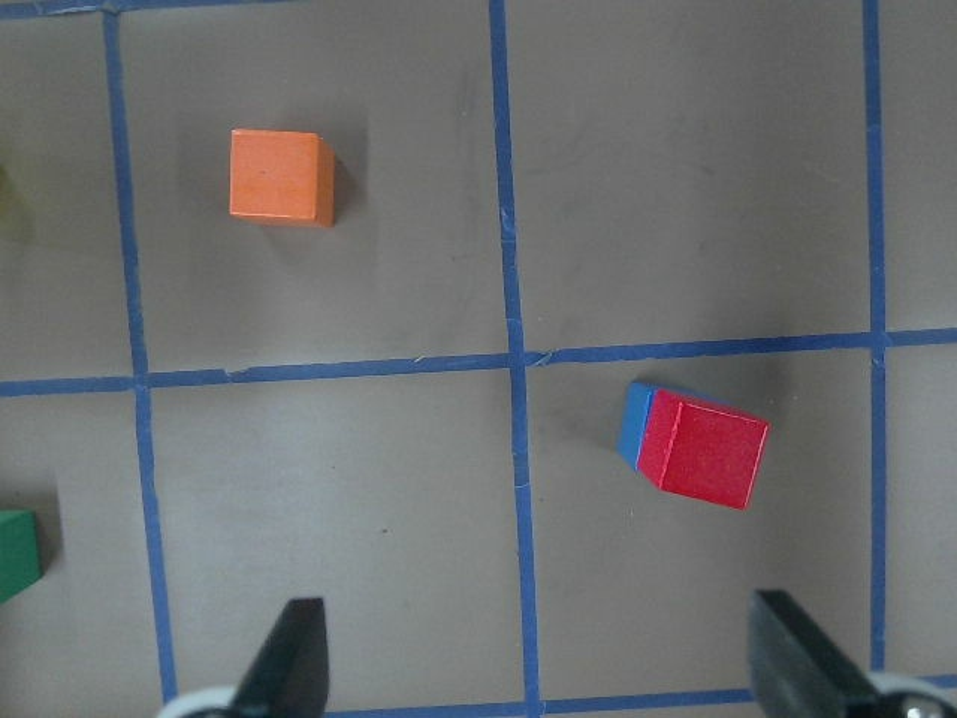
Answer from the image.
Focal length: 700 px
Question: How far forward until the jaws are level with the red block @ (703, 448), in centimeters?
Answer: 20 cm

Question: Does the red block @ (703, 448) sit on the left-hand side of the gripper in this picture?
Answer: No

